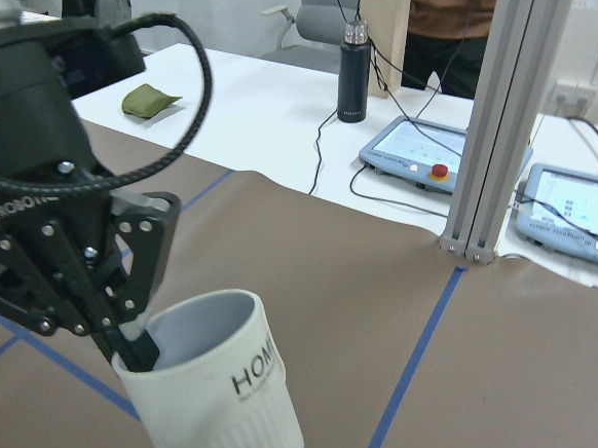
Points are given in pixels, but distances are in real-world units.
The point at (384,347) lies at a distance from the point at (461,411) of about 9.7 cm.
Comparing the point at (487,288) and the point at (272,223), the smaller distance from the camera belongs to the point at (487,288).
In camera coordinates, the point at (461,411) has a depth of 46.2 cm.
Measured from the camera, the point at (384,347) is 52.0 cm away.
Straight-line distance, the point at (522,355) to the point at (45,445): 48.3 cm.
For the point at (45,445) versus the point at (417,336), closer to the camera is the point at (45,445).
